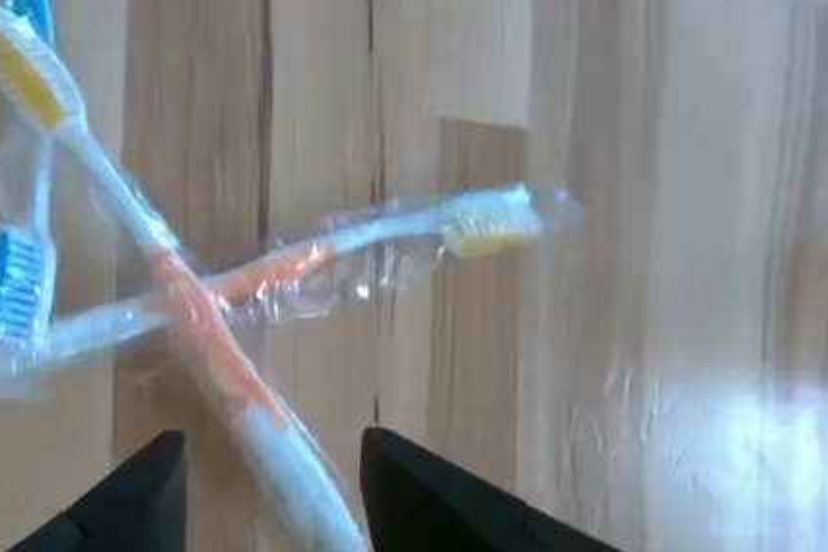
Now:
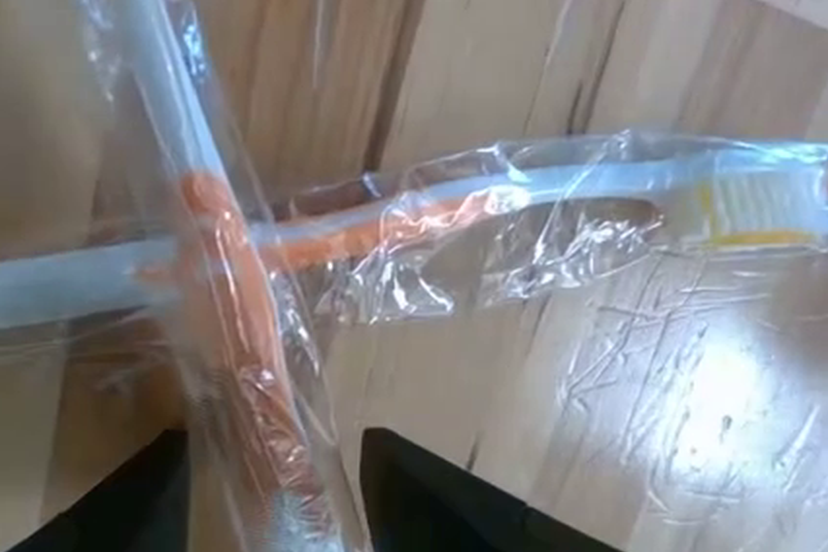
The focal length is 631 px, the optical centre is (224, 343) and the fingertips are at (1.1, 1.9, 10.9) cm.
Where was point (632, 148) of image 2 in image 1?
[402, 209]
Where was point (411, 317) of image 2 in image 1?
[305, 318]
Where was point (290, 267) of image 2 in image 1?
[229, 296]
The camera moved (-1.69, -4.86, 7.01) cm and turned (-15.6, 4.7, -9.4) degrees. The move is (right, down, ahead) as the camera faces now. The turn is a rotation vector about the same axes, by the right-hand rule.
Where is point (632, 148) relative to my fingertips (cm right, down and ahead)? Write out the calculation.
Match in image 1: (402, 209)
Lens distortion: small
With the camera's turn undone = (402, 209) rotated by (15.6, -4.7, 9.4) degrees = (397, 50)
Parallax in x = 397 - 632 = -235 px
Pixels from centre = 397 - 224 = 173 px
Depth = (focal length × move right - pixels from centre × move ahead) / parallax = (631 × (-1.69) - 173 × 7.01) / (-235) = (-1066.39 - 1212.73) / (-235) = -2279.12 / (-235) = 9.7 cm
Right of the camera = (x - centre x) × depth / focal length = (632 - 224) × 9.7 / 631 = 6.3 cm
Down from the camera = (y - centre y) × depth / focal length = (148 - 343) × 9.7 / 631 = -3.0 cm
From the fingertips = (right, down, depth) - fingertips = (6.3, -3.0, 9.7) - (1.1, 1.9, 10.9) = (5.2, -4.9, -1.2) cm
Would the fingertips close on that exact spot? no
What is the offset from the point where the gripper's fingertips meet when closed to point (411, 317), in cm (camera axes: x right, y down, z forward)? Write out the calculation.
Match in image 1: (305, 318)
Lens distortion: small
With the camera's turn undone = (305, 318) rotated by (15.6, -4.7, 9.4) degrees = (273, 151)
Parallax in y = 151 - 317 = -166 px
Pixels from centre = 151 - 343 = -192 px
Depth = (focal length × move down - pixels from centre × move ahead) / parallax = (631 × (-4.86) - (-192) × 7.01) / (-166) = (-3066.66 - (-1345.92)) / (-166) = -1720.74 / (-166) = 10.4 cm
Right of the camera = (x - centre x) × depth / focal length = (411 - 224) × 10.4 / 631 = 3.1 cm
Down from the camera = (y - centre y) × depth / focal length = (317 - 343) × 10.4 / 631 = -0.4 cm
From the fingertips = (right, down, depth) - fingertips = (3.1, -0.4, 10.4) - (1.1, 1.9, 10.9) = (2.0, -2.3, -0.5) cm
Would the fingertips close on that exact spot? no
